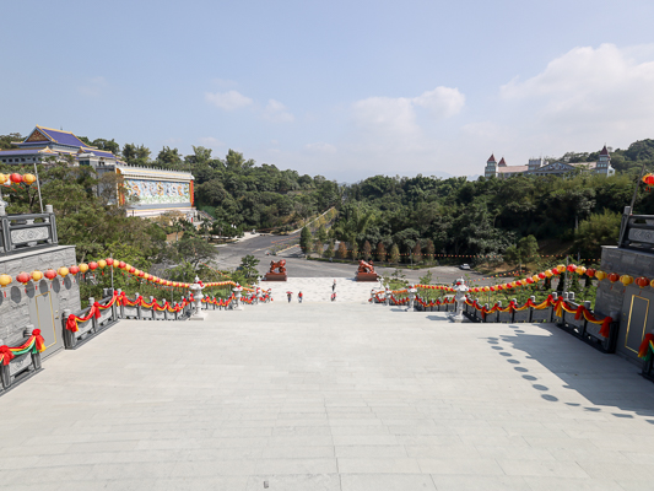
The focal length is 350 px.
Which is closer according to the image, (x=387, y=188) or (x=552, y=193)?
(x=552, y=193)

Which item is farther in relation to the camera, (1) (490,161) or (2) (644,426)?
(1) (490,161)

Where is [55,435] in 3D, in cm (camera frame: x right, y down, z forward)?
(-302, 211, 372)

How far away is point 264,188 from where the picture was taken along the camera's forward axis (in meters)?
66.6

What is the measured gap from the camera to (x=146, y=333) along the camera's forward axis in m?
7.22

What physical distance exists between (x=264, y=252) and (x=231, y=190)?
2409cm

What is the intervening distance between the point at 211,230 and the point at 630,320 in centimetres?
4529

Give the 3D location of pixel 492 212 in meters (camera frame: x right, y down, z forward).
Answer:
(18.31, -3.62, 39.15)

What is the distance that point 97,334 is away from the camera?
712 cm

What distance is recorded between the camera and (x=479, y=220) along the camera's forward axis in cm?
3651

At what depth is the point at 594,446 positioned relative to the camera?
3.82m

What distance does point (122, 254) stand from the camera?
16.4 m

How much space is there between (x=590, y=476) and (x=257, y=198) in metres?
55.3

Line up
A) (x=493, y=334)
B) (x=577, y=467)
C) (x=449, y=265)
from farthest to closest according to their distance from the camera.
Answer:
(x=449, y=265) > (x=493, y=334) > (x=577, y=467)

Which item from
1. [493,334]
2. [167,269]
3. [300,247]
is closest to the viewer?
[493,334]

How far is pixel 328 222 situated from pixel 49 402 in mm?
58096

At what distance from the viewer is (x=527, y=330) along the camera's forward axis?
7715 millimetres

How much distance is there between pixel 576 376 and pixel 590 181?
38.2m

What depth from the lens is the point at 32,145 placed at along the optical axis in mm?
35602

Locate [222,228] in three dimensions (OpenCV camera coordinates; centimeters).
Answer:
(-1390, -221, 4530)

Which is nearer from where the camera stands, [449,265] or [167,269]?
[167,269]

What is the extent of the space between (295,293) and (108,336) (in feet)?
54.6

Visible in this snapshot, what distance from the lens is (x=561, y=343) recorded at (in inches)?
275
